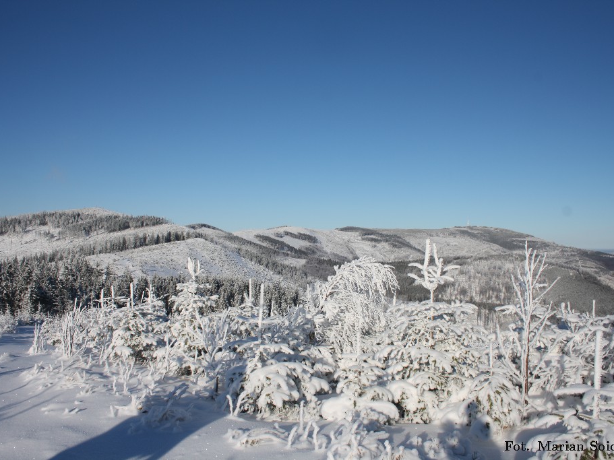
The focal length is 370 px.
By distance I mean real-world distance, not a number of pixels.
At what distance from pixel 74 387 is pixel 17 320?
26.9 meters

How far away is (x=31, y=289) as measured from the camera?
4059 centimetres

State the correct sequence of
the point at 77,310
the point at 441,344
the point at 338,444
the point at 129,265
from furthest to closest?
the point at 129,265 > the point at 77,310 > the point at 441,344 > the point at 338,444

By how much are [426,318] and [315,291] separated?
6.01m

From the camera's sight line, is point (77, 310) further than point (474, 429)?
Yes

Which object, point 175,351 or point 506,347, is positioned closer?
point 506,347

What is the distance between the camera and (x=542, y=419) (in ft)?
16.2

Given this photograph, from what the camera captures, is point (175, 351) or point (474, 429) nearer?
point (474, 429)

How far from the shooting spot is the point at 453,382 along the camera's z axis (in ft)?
28.2

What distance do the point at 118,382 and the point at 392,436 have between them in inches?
306

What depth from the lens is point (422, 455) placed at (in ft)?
19.4

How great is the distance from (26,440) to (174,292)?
54.5 meters

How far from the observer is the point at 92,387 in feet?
30.5

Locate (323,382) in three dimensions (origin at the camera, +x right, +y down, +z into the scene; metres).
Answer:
(0.41, 3.71, 9.00)

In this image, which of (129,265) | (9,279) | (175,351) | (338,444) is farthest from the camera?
(129,265)

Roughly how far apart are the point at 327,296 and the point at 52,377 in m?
8.89

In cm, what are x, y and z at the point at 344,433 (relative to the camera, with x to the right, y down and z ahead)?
(65, 350, 638)

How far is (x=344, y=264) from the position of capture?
47.8 ft

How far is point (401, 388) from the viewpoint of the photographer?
842 centimetres

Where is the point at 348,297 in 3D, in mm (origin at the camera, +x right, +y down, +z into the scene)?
(1563, 2536, 13900)

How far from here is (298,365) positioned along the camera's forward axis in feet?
28.6

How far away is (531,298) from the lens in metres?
7.55

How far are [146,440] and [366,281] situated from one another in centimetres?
897
